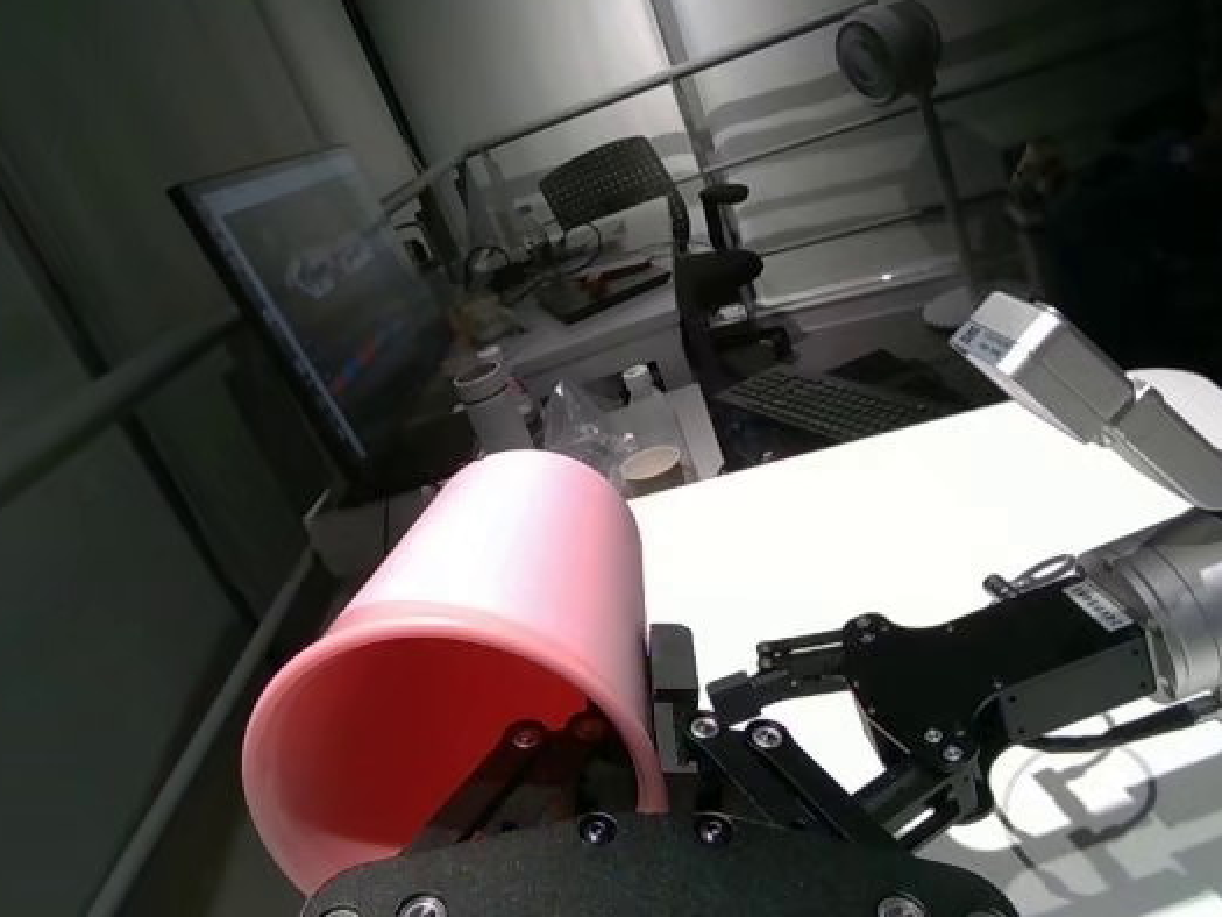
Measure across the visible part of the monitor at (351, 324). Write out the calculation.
Actual size ≈ 35.9 cm
Edge pixels: (255, 167), (406, 414)
Apparent size = √((406 - 255)² + (414 - 167)²) = 289 px
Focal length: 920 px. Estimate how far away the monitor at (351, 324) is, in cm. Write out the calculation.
Depth = focal length · actual size / apparent size = 920 · 35.9 / 289 = 114.3 cm
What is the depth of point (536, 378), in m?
1.605
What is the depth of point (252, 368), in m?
1.319
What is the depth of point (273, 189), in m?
1.132
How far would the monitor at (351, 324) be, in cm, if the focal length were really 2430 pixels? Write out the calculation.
Depth = focal length · actual size / apparent size = 2430 · 35.9 / 289 = 301.9 cm
